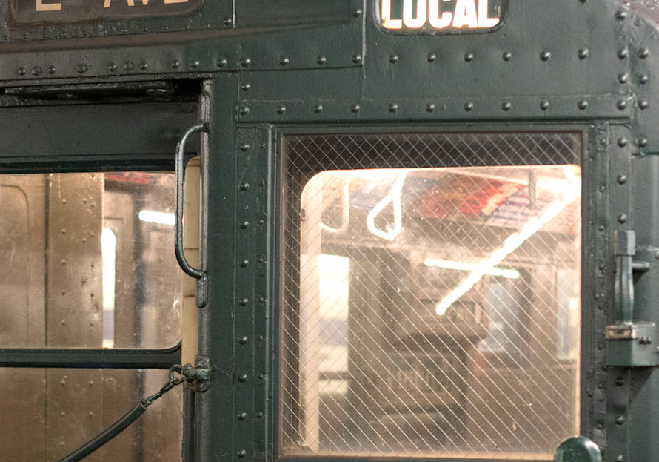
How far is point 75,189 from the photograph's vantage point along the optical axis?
4.48m

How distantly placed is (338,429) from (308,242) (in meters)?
0.51

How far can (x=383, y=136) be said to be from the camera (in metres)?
3.87

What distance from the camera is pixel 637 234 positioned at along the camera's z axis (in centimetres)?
368

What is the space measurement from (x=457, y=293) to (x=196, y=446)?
86cm

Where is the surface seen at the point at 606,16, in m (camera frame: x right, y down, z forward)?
(0.72, -0.55, 3.74)

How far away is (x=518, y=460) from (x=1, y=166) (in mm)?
1790

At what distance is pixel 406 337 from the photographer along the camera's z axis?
383cm

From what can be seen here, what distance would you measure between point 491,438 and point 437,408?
0.54ft

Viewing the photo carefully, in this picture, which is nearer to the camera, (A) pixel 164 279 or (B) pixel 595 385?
(B) pixel 595 385

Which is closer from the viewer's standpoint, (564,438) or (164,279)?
(564,438)

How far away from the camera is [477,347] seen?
3.78 metres

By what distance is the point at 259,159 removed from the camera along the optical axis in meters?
3.94

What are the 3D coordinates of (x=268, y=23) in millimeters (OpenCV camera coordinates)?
(-161, -557, 3994)

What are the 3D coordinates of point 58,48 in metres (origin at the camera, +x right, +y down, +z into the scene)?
(-0.76, -0.51, 4.22)

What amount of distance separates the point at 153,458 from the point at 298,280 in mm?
840

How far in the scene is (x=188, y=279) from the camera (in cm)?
421

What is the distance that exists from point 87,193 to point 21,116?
292 mm

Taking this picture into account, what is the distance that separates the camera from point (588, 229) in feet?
12.1

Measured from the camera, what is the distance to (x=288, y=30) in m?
3.97
